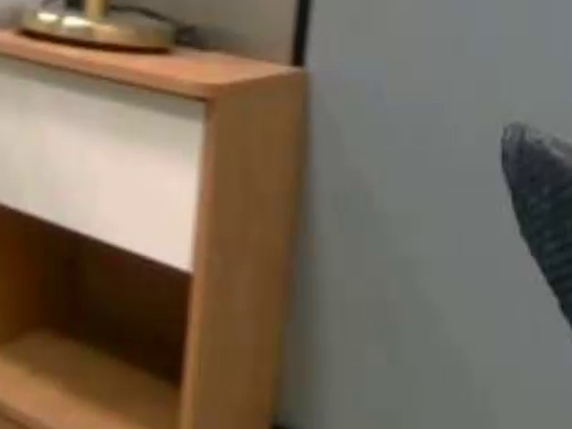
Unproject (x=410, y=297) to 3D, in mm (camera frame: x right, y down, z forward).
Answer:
(165, 84, 969)

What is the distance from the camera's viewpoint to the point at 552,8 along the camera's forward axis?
2.817 ft

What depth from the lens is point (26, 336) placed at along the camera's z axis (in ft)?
3.285

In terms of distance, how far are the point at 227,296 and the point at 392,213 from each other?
10.85 inches

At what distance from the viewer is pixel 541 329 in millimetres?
912

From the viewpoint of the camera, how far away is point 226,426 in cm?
86.6

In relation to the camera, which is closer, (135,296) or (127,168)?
(127,168)

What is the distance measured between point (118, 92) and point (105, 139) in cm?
4.5

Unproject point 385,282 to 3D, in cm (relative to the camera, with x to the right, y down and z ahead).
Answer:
(13.4, 7.0, 97.9)

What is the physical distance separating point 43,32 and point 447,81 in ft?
1.748

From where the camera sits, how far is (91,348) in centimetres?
101.3

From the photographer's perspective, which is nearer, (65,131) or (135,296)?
(65,131)

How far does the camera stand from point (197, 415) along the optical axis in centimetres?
77.1

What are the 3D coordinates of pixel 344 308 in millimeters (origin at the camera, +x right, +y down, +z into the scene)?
(80, 101, 1007)

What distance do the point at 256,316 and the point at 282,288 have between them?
0.102 metres

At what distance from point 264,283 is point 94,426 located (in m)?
0.266

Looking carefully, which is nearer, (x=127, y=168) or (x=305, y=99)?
(x=127, y=168)

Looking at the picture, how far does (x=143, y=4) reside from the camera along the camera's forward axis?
1051mm

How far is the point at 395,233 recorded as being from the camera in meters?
0.964

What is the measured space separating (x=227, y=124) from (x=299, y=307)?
363mm

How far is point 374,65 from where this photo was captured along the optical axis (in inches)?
37.16
